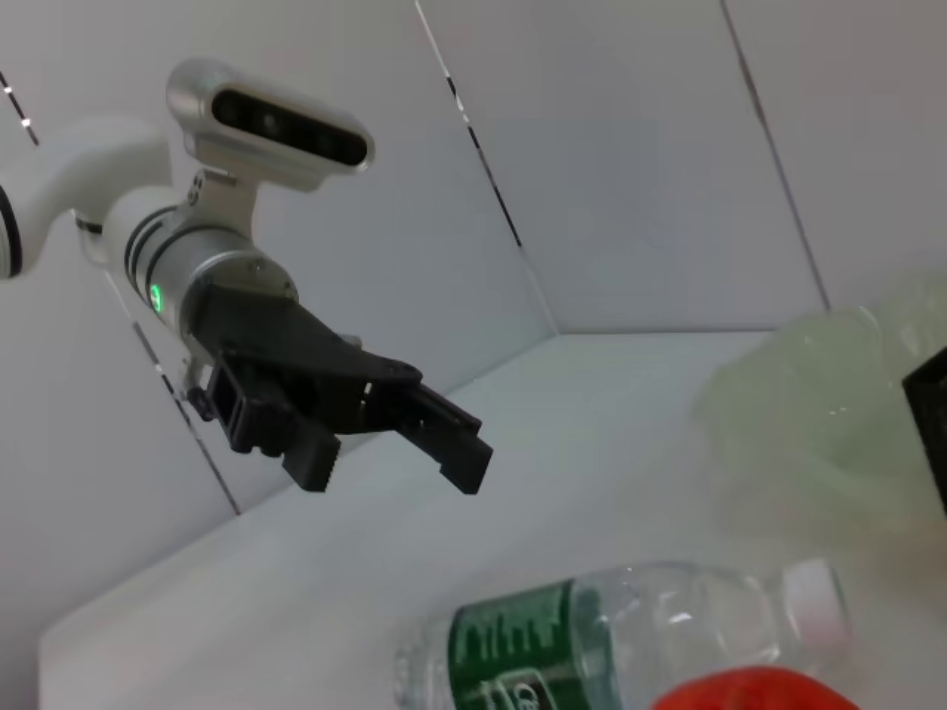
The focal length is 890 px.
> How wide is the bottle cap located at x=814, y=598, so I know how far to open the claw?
19 mm
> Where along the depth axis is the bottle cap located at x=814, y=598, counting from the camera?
324 mm
